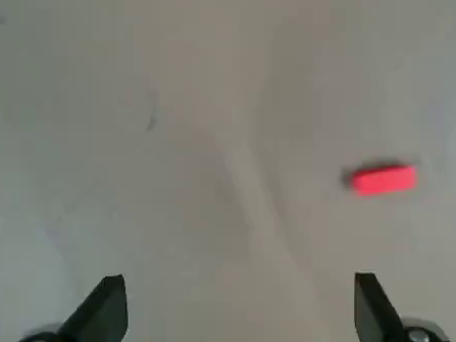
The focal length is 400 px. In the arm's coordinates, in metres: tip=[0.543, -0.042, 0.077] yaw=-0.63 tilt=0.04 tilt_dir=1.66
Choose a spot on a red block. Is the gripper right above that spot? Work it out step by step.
Red block: pixel (394, 179)
Where the gripper would land: (254, 224)
Error right in the picture ≈ 0.077 m
Error up in the picture ≈ 0.029 m
Picture right, in the arm's axes = (cos(yaw), sin(yaw)) = (cos(-0.63), sin(-0.63)) = (0.808, -0.589)
Picture up, in the arm's axes = (-sin(yaw), cos(yaw)) = (0.589, 0.808)
Move = error right · picture right + error up · picture up = 0.077 · (0.808, -0.589) + 0.029 · (0.589, 0.808) = (0.079, -0.022) m
New position = tip + move = (0.543, -0.042) + (0.079, -0.022) = (0.622, -0.064) m
Length of the move = √(0.079² + (-0.022)²) = 0.082 m
Lined up (within 0.02 m)? 0.082 ≥ 0.02, so no
